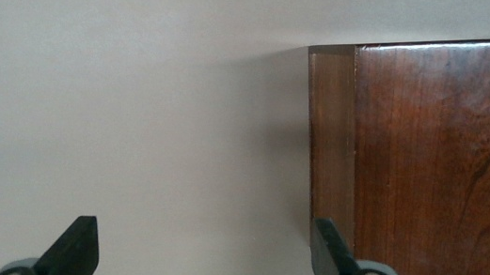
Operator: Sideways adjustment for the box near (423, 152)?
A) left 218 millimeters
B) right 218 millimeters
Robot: B
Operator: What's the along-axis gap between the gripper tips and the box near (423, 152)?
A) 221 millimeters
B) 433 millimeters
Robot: A
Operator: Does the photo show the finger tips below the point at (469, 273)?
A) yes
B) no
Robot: B
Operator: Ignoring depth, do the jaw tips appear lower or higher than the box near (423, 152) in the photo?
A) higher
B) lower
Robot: B
